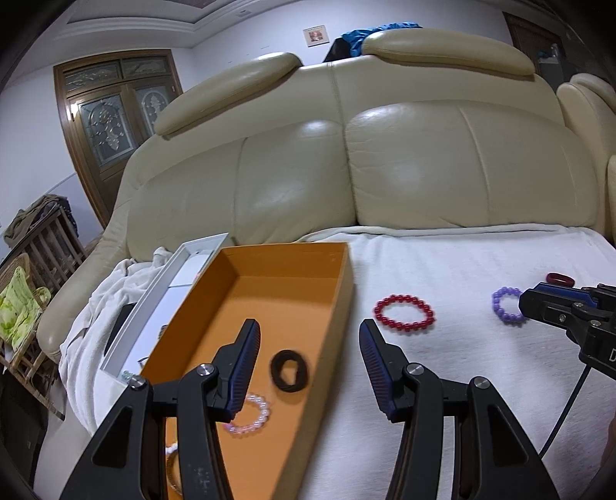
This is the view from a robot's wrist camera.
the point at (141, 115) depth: 213.8 cm.
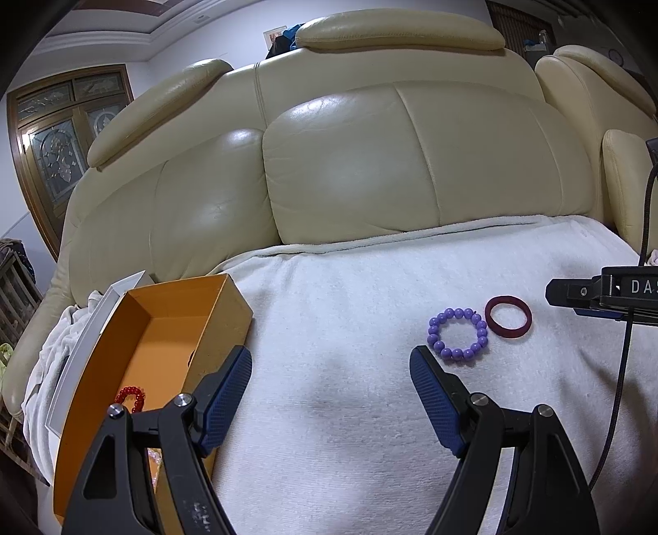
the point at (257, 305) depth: 29.1 cm.
